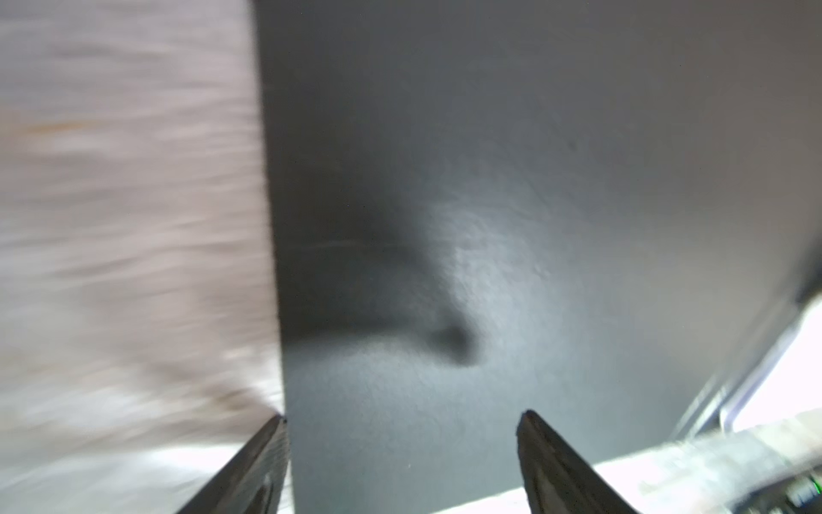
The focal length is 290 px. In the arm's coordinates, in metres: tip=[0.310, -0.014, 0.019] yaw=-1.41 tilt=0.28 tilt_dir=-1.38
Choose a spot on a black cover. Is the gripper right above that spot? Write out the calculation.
Black cover: pixel (444, 178)
Going straight down, the gripper lands at: (392, 406)
Offset right in the image: about 0.014 m
Offset up in the image: about 0.074 m
Image right, in the arm's axes = (cos(yaw), sin(yaw)) = (cos(-1.41), sin(-1.41)) = (0.160, -0.987)
Image up, in the arm's axes = (-sin(yaw), cos(yaw)) = (0.987, 0.160)
Move = offset right * image right + offset up * image up = 0.014 * (0.160, -0.987) + 0.074 * (0.987, 0.160) = (0.075, -0.002) m
New position = tip + move = (0.310, -0.014) + (0.075, -0.002) = (0.385, -0.016) m
Distance to move = sqrt(0.075^2 + (-0.002)^2) = 0.075 m
Lined up (within 0.02 m)? 0.075 >= 0.02, so no
